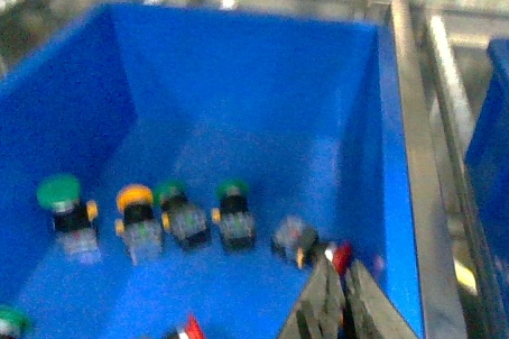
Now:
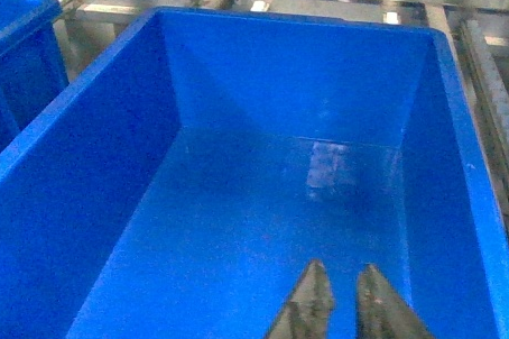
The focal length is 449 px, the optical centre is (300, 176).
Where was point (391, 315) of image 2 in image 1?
on the gripper
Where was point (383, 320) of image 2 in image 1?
on the gripper
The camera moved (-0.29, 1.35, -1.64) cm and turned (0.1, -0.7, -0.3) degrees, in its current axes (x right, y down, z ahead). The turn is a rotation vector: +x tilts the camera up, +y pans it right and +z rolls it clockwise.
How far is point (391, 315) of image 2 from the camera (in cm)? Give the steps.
Same point in image 1: it moves with the camera, so can't triangulate
Depth by eye ~ 7.8 cm
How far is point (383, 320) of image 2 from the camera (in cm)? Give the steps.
Same point in image 1: it moves with the camera, so can't triangulate
Depth by eye ~ 7.8 cm
